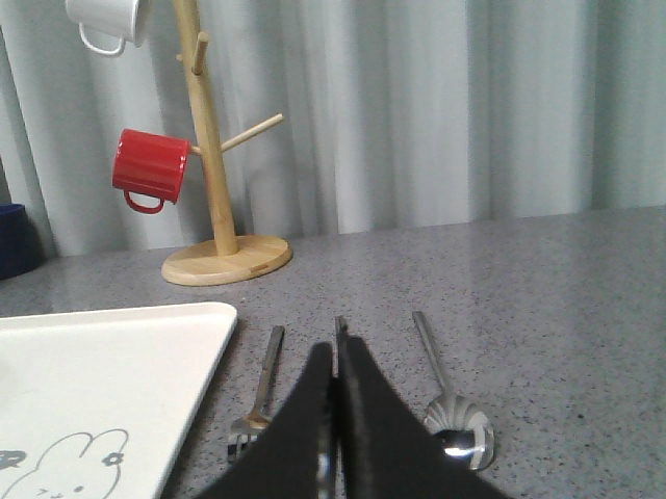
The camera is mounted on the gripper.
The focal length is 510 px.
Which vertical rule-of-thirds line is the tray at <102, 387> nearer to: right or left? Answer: left
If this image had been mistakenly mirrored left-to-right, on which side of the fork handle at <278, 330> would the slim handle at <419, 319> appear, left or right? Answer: left
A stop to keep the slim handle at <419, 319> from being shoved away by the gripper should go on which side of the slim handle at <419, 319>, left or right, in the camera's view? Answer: right
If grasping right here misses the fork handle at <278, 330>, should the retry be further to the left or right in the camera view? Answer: left
